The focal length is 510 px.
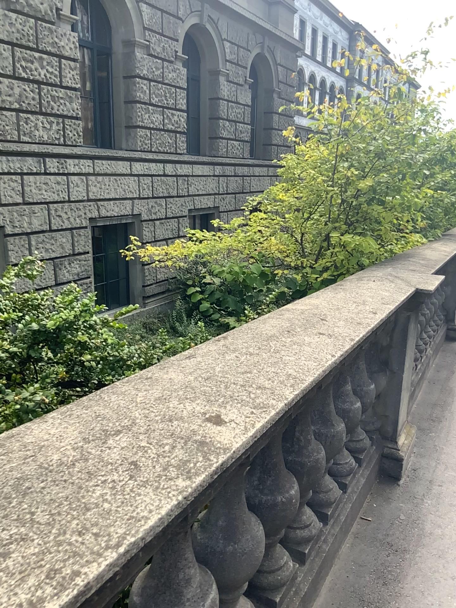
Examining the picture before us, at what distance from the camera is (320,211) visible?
3.80m

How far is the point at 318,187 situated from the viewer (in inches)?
149

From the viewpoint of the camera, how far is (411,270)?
2590 mm

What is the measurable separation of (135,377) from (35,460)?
38cm

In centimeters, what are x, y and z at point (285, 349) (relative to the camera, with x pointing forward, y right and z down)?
(131, 15, 13)

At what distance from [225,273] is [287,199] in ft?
2.58

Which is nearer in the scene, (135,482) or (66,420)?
(135,482)

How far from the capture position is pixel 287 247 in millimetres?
3812

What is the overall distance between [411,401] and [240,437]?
128 inches

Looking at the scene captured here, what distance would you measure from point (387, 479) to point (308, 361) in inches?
70.9

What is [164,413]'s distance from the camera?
90 cm

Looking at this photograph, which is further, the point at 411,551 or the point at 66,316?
the point at 411,551

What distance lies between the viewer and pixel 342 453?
2.15m

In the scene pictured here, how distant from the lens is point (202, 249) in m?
4.02

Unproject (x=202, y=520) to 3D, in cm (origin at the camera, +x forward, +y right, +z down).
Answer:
(118, -6, 52)

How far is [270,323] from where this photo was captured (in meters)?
1.54

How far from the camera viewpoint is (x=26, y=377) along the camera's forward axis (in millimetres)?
1681

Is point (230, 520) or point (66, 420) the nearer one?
point (66, 420)

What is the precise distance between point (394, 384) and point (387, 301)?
1012mm

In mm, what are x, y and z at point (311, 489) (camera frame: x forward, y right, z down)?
(1821, 303, 692)

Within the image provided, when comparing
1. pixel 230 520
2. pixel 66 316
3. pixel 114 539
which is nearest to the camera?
pixel 114 539

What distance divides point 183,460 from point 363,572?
164cm

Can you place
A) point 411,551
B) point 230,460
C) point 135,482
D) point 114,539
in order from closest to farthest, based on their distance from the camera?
point 114,539
point 135,482
point 230,460
point 411,551
